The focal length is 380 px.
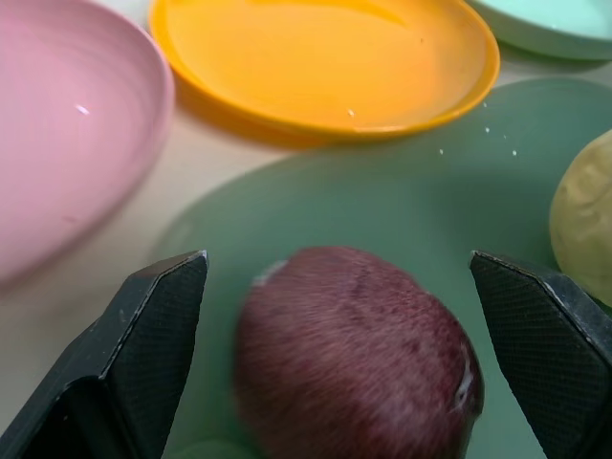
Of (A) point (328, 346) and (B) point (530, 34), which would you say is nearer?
(A) point (328, 346)

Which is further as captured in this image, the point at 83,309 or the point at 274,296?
the point at 83,309

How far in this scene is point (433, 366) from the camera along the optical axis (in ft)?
0.246

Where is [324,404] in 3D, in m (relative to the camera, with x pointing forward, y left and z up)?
(0.070, -0.004, -0.033)

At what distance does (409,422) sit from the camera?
6.8cm

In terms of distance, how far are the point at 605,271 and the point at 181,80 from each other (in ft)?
0.627

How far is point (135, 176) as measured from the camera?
144 millimetres

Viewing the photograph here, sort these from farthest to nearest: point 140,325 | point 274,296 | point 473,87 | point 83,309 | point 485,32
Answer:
point 485,32
point 473,87
point 83,309
point 274,296
point 140,325

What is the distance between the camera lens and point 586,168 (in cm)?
12.6

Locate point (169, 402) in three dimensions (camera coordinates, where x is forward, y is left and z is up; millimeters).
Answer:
(75, 27, -35)

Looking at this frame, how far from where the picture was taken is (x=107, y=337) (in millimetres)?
61

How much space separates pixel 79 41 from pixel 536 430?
0.247 m

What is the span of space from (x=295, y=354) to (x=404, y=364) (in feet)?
0.070

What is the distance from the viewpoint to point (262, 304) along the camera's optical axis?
8.5 centimetres

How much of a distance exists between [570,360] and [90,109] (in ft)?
0.649

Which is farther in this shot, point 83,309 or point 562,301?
point 83,309

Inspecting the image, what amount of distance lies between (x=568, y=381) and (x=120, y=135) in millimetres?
175

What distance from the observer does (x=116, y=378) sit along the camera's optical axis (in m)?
0.058

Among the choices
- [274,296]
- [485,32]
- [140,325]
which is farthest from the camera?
[485,32]

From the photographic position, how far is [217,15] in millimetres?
230

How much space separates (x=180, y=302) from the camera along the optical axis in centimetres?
8.4

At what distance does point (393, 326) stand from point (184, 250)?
0.086 m

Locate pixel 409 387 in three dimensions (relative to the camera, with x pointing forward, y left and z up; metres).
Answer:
(0.071, -0.020, -0.030)
